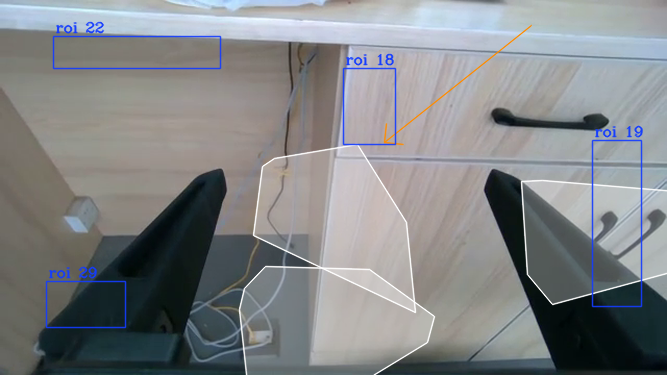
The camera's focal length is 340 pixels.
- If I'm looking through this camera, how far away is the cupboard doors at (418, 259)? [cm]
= 55.2
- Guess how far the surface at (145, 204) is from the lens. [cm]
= 114.8
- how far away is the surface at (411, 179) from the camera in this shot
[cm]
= 41.4
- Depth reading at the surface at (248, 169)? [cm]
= 105.4
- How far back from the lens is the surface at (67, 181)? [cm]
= 104.8
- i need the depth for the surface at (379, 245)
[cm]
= 51.6
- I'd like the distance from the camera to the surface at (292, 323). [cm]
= 109.3
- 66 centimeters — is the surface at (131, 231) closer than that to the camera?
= no
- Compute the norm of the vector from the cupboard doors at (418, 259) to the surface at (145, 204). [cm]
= 96.1
